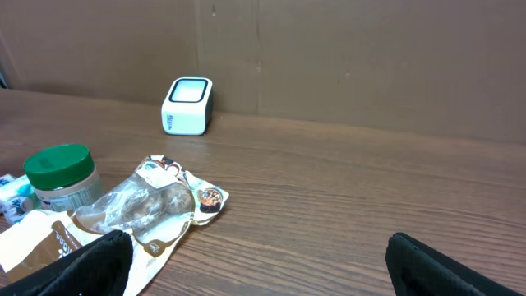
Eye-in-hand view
To swap the places of the packet @ (x=163, y=201) and the round green lid, which way in the image must the packet @ (x=163, y=201) move, left or right?
Options: right | left
Answer:
left
If the robot grabbed the round green lid when it meant to grab the packet @ (x=163, y=201), did it err to the left or right?
Options: right | left
Answer:
left
